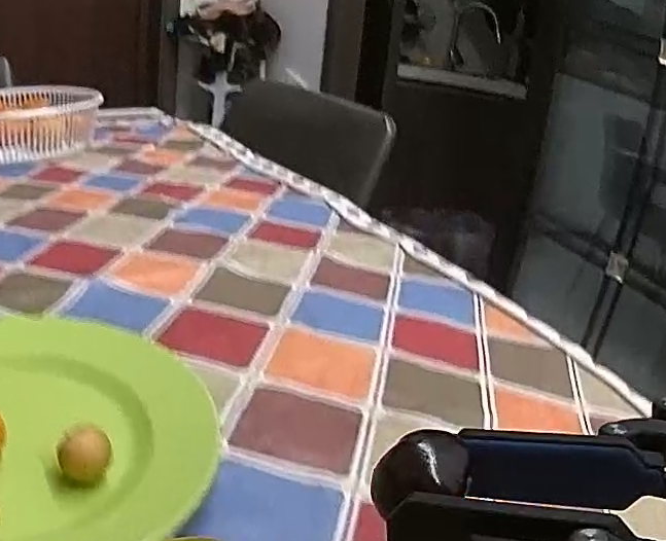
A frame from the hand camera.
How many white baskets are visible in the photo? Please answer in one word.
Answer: One
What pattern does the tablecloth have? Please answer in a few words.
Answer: Multicoloured checks
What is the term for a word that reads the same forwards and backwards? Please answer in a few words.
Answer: A palindrome
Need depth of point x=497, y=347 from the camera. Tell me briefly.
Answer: About 49cm.
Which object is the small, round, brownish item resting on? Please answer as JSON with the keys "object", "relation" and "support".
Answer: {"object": "small round brownish item", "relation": "on", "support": "green plate"}
